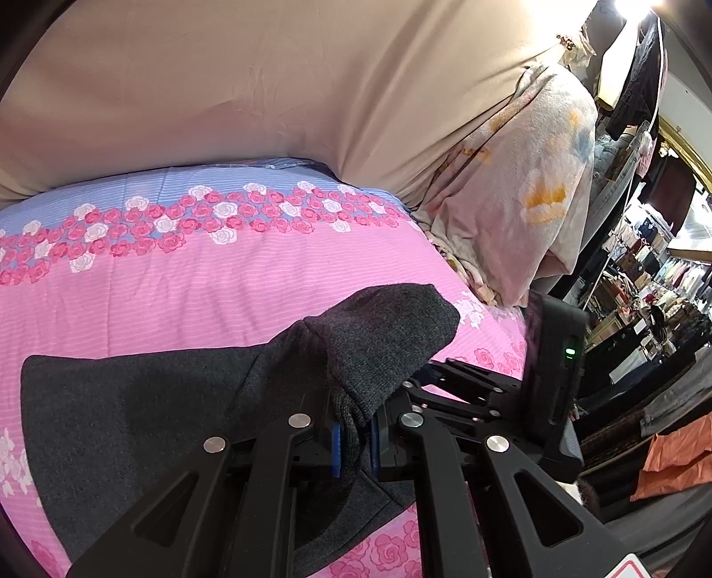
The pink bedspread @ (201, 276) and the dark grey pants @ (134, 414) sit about 0.164m from each other.
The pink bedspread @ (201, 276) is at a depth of 0.262m.
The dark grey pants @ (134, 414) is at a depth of 0.136m.
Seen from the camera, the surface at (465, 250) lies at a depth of 0.594m.
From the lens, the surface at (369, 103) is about 0.400m away.
